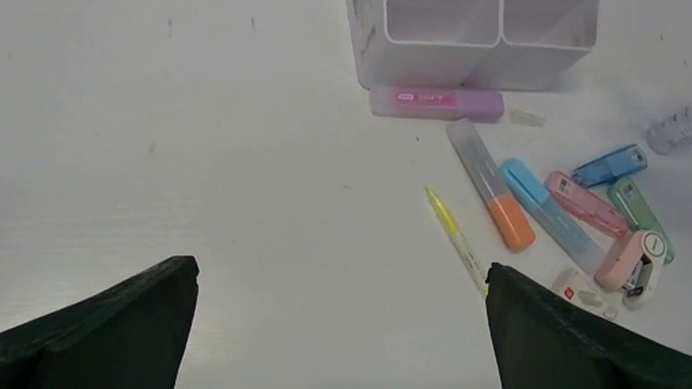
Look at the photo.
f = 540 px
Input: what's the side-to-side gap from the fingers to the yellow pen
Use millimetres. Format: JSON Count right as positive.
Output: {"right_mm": 72}
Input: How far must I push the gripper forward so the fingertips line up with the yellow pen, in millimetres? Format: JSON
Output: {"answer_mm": 182}
